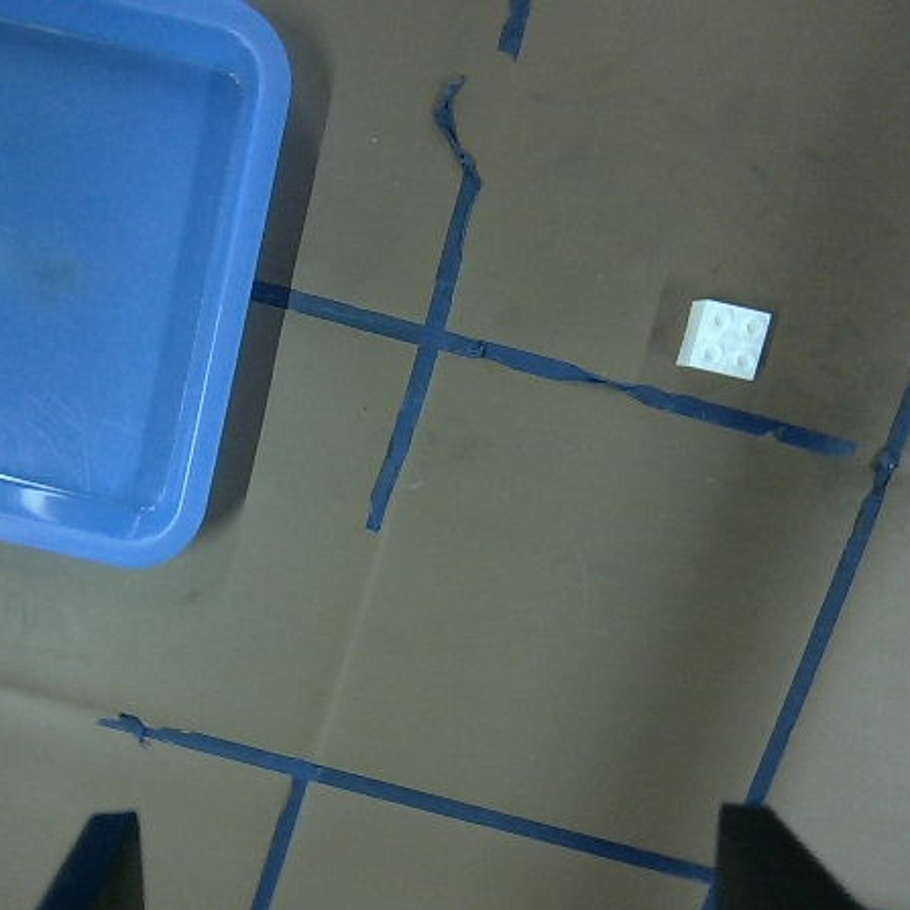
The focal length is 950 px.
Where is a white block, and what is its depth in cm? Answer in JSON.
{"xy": [723, 334], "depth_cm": 44.1}
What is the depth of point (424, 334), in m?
0.464
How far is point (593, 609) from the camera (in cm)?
48.9
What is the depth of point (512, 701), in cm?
50.0
